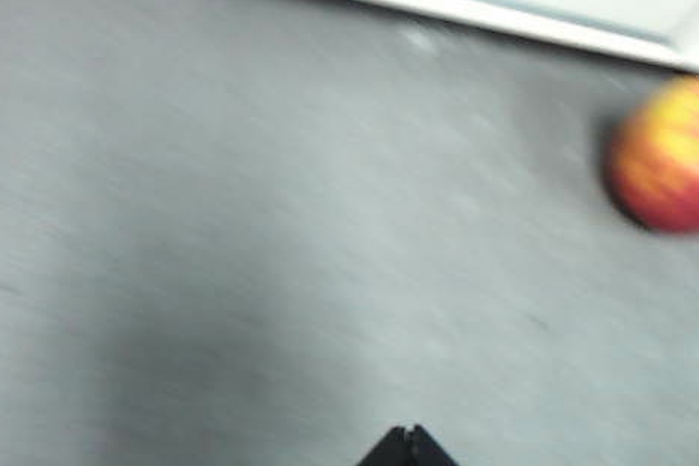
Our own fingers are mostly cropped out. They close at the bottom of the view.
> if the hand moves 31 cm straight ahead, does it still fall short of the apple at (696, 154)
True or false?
False.
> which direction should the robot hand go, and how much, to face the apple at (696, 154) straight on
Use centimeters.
Along its own axes, the gripper should go toward the apple at (696, 154) by 13.6 cm right and 2.8 cm up.
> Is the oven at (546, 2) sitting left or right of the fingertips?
Relative to the gripper, the oven at (546, 2) is on the right.
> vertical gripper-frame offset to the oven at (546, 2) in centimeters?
On the wrist cam picture, the oven at (546, 2) is away from where the fingers aim, vertically, by 9.7 cm up.
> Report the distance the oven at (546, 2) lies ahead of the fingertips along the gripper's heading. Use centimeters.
The oven at (546, 2) lies ahead of the gripper tips, along the gripper axis, by 26.8 cm.
